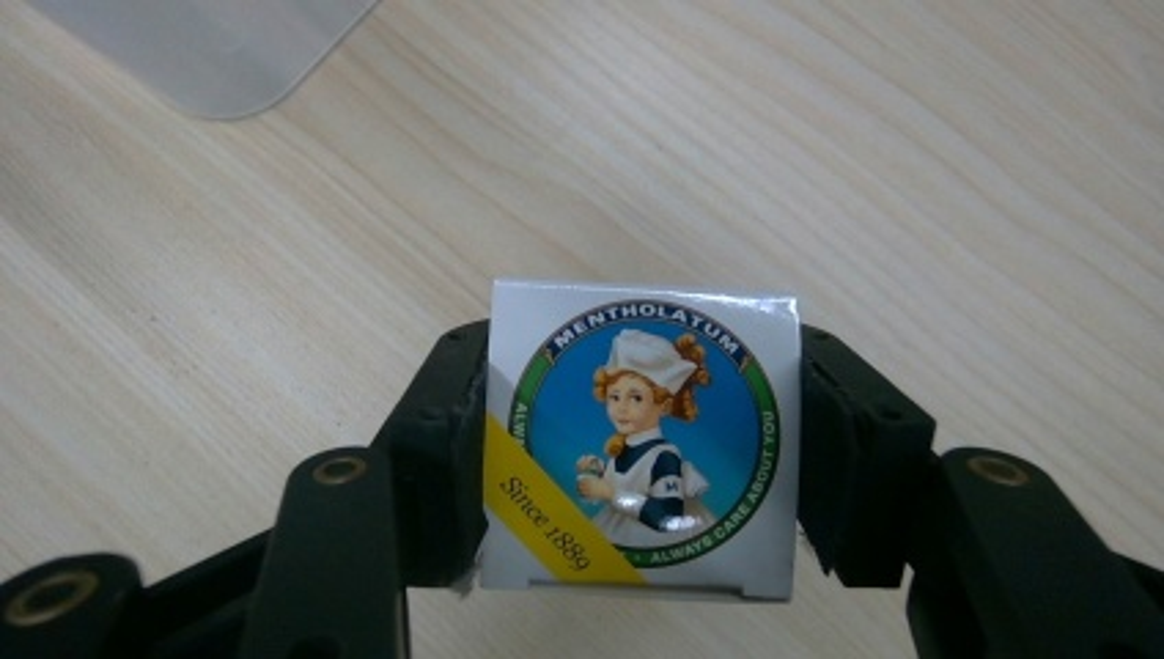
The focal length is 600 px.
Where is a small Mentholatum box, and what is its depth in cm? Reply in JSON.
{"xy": [643, 402], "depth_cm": 8.5}
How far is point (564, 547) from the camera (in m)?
0.08
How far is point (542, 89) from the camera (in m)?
0.19
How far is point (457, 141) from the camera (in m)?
0.19
